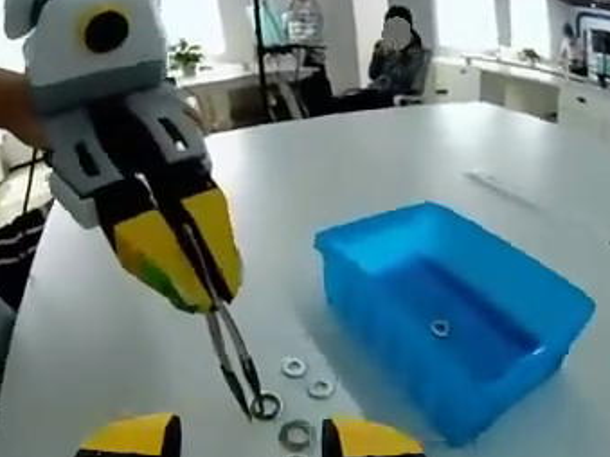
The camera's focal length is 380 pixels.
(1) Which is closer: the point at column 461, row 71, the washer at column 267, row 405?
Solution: The washer at column 267, row 405 sits closer.
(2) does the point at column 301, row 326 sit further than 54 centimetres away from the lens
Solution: No.
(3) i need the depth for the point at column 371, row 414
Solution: I'd say 19 centimetres.
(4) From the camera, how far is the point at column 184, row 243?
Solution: Around 15 centimetres.
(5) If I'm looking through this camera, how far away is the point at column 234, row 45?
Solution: Around 380 centimetres.
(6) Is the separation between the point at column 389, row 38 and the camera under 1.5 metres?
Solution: No.
